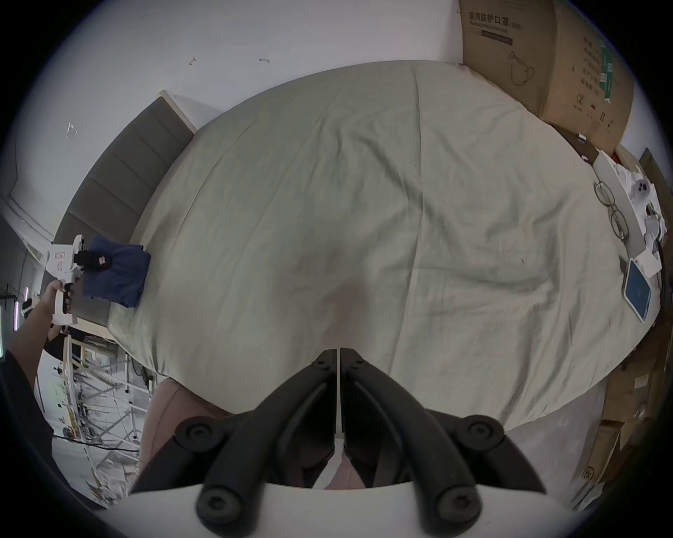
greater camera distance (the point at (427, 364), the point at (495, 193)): the point at (495, 193)
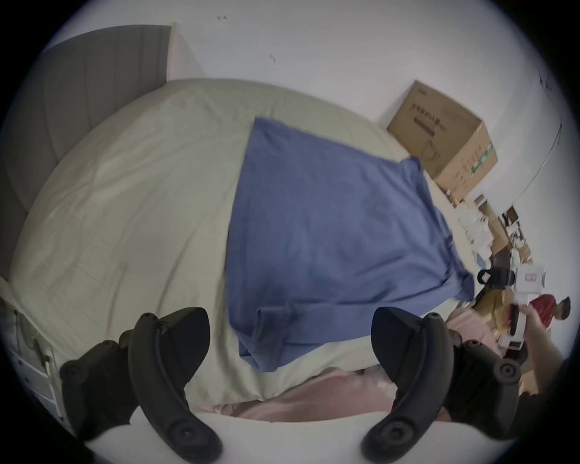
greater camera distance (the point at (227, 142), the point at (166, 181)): the point at (227, 142)
